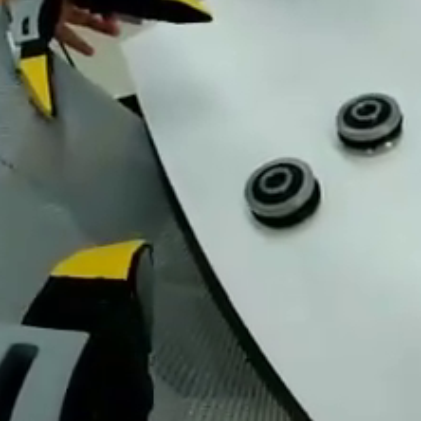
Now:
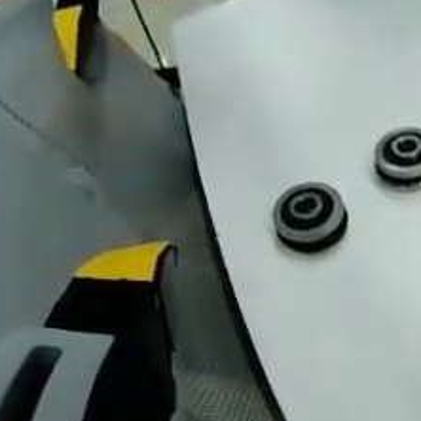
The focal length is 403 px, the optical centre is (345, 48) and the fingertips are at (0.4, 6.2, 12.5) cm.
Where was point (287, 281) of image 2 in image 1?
[267, 258]
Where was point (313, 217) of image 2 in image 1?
[284, 190]
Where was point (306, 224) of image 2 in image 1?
[278, 198]
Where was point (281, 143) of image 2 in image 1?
[243, 130]
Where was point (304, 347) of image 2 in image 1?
[296, 322]
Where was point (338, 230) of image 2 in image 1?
[311, 200]
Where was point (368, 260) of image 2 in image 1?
[345, 229]
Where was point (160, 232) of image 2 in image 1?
[134, 234]
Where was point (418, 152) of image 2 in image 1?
[378, 114]
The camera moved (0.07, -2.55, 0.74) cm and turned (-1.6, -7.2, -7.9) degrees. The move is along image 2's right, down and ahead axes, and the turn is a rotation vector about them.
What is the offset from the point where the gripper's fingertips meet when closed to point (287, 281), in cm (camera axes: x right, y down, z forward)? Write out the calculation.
Same point in image 1: (267, 258)
Lens distortion: too large to triangulate
Depth ~ 19.2 cm
Right of the camera ~ -3.2 cm
Down from the camera ~ 12.7 cm
From the fingertips = (right, down, depth) - fingertips = (-3.2, 12.7, 19.2) - (0.4, 6.2, 12.5) = (-3.6, 6.5, 6.7) cm
Is that point where the fingertips would close? no
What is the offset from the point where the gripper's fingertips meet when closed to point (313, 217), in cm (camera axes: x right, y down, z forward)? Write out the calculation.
Same point in image 1: (284, 190)
Lens distortion: too large to triangulate
Depth ~ 21.2 cm
Right of the camera ~ -1.8 cm
Down from the camera ~ 9.5 cm
From the fingertips = (right, down, depth) - fingertips = (-1.8, 9.5, 21.2) - (0.4, 6.2, 12.5) = (-2.2, 3.3, 8.7) cm
Is that point where the fingertips would close? no
